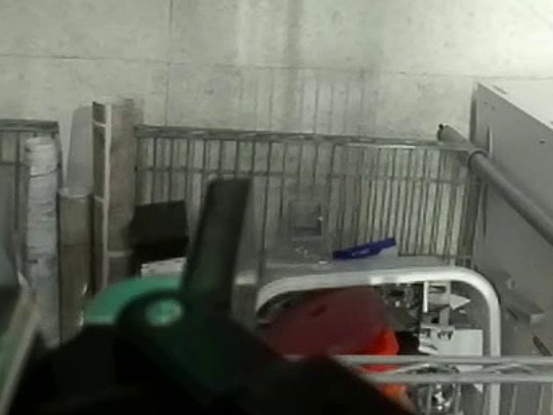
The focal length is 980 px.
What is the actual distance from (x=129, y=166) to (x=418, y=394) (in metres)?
0.667

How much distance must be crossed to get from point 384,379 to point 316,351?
0.376m

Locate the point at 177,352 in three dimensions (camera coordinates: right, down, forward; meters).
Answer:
(-0.011, 0.016, 0.110)

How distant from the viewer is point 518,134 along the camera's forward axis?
115.0cm

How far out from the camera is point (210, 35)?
1.309m

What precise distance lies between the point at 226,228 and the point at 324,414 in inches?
1.99

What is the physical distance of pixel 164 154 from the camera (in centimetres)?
131.9

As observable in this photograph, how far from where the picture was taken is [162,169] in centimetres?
131.9

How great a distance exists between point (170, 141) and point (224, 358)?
121.7 cm

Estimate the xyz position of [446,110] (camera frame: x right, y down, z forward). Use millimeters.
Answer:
(240, -137, 1365)

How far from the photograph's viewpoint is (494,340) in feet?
3.790

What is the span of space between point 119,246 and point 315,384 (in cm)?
113.6

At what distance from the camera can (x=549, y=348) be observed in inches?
42.44

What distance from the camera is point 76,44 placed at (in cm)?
130.2

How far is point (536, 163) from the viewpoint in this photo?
109.1 cm

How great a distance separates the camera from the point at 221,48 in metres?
1.316

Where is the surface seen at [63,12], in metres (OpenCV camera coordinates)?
(-0.277, -0.255, 1.288)
